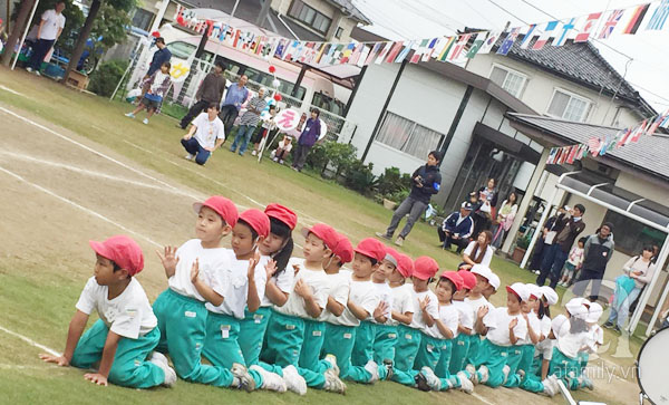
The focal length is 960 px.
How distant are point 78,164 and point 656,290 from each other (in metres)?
15.2

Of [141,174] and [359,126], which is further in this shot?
[359,126]

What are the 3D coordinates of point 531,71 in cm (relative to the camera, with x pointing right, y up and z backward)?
(961, 637, -4709)

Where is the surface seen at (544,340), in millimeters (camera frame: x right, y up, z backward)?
(2664, -1752, -12227)

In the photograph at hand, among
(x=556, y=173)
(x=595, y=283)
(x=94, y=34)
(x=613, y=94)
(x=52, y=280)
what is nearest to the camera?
(x=52, y=280)

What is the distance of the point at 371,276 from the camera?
9.10m

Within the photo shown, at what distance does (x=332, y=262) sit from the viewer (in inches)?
323

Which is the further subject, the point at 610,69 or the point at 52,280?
the point at 610,69

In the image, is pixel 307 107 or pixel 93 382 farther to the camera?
pixel 307 107

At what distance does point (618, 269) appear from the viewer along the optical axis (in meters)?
25.0

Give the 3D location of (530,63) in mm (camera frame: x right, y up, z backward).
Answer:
(9477, 6750, -46719)

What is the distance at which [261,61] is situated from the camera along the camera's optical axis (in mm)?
40312

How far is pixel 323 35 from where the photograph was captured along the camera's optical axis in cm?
5309

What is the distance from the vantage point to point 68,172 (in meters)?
12.4

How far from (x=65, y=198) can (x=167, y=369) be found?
5.07 metres

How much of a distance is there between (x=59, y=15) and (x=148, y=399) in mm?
17528

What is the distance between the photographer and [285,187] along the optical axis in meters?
20.7

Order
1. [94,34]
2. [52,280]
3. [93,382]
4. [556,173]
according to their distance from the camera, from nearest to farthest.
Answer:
[93,382] < [52,280] < [94,34] < [556,173]

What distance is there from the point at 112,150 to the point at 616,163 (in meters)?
14.3

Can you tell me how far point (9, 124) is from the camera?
13703mm

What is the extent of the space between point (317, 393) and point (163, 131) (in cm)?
1422

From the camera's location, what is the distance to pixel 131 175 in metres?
14.0

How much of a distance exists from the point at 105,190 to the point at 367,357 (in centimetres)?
479
